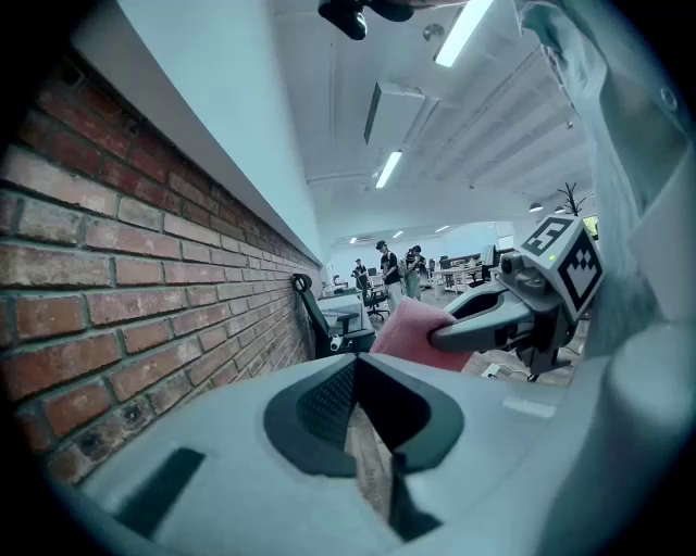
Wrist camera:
(1) How much distance separates the camera from the surface at [411, 149]?
A. 4.85 meters
B. 15.70 meters
C. 8.73 meters
D. 2.70 meters
Solution: D
(2) How much greater is the camera distance to the surface at [270, 222] than to the surface at [410, 341]?
A. 0.47 meters
B. 0.68 meters
Solution: B
(3) Need depth of the surface at [381, 206] from the camera.
A. 8.91 meters
B. 4.09 meters
Solution: B
(4) Compare the depth of the surface at [309, 164] and the surface at [451, 205]; which is closer to the camera?
A. the surface at [309, 164]
B. the surface at [451, 205]
Solution: A
(5) Does the gap between the lens and the surface at [469, 180] exceed 6.7 meters?
A. No
B. Yes
Solution: A
